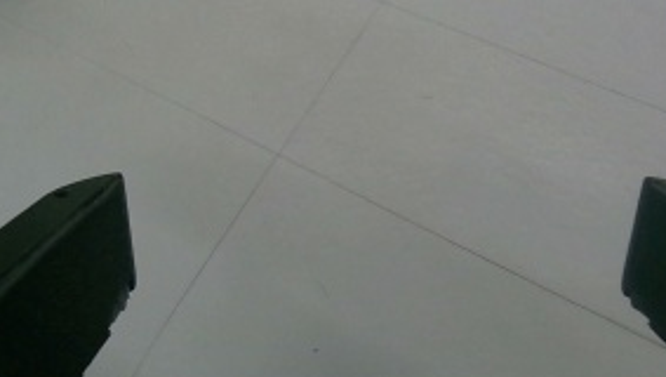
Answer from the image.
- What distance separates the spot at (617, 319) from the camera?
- 7.1 in
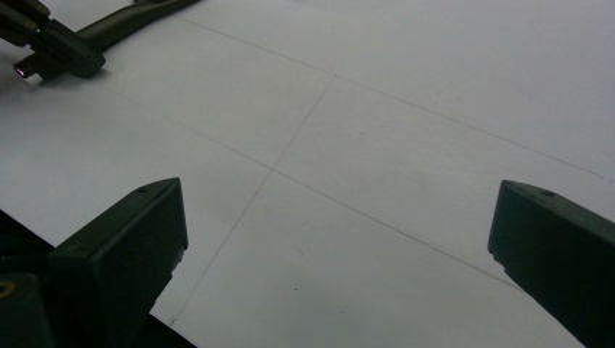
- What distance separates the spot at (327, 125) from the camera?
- 8.9 in
